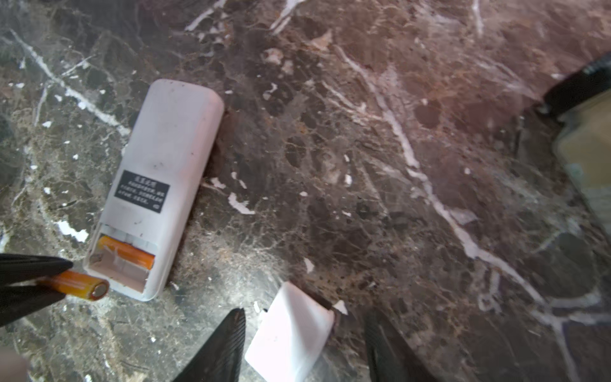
How far does the remote control at [171, 138] lie from the point of view of this shot in mm?
=> Around 139 mm.
Estimate the true distance between the held battery at [78, 284] and the white cover at [290, 341]. In mm, please.
=> ~115 mm
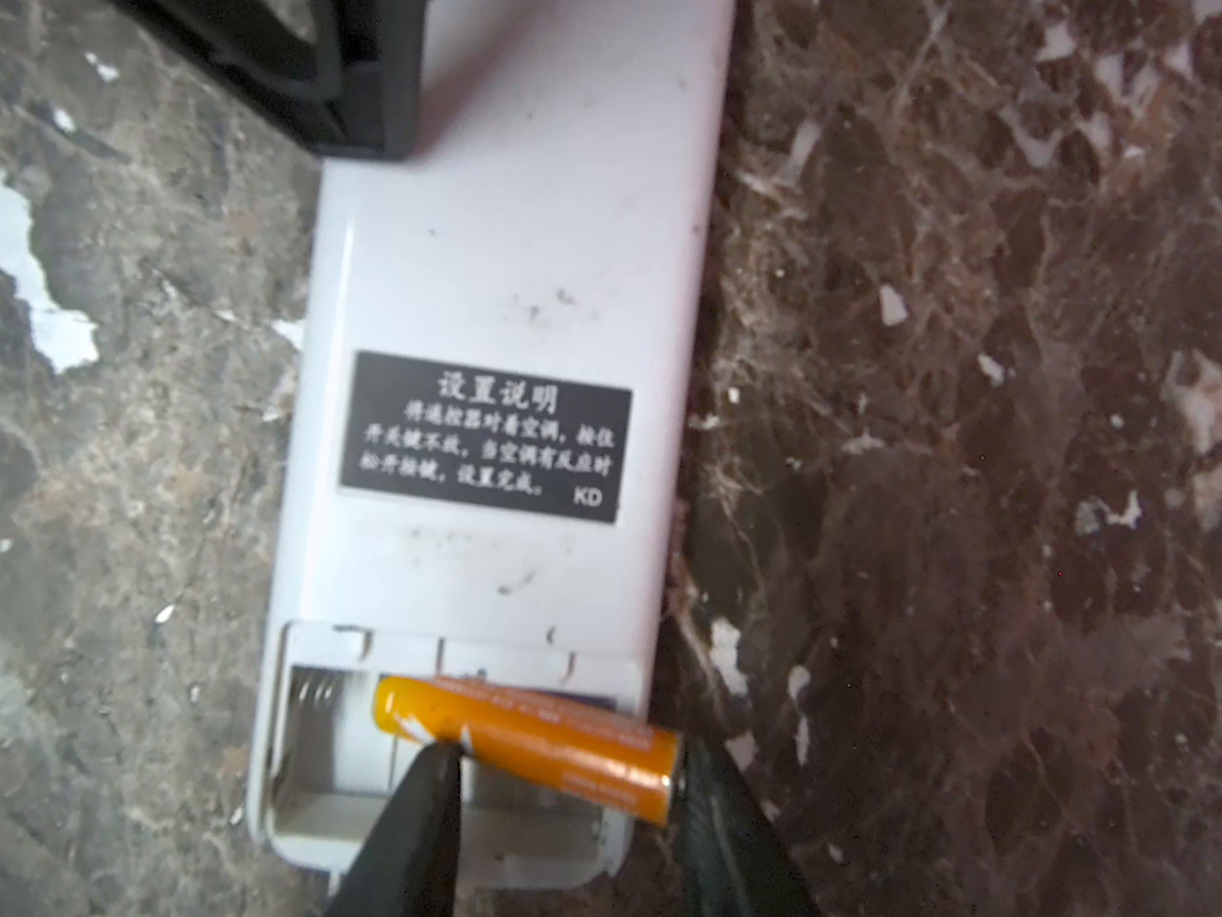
How far does the battery at [526, 731] lie from the point of view of this shot in mm?
=> Around 90 mm.
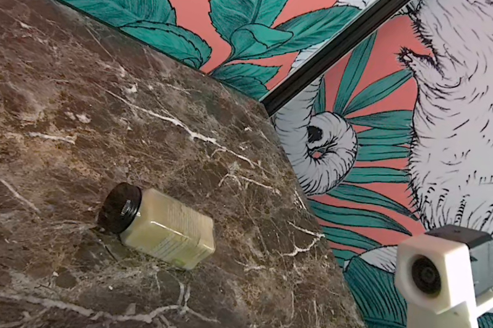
How far does the small black-capped bottle at [159, 228] lie from the point of view of this shot in mm?
=> Around 378 mm.
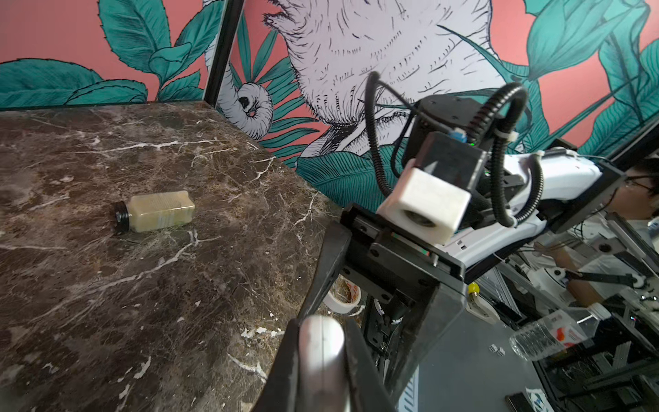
How far does the small bottle at [157, 212] lie from the point of view of this shot in mm?
=> Around 354 mm.
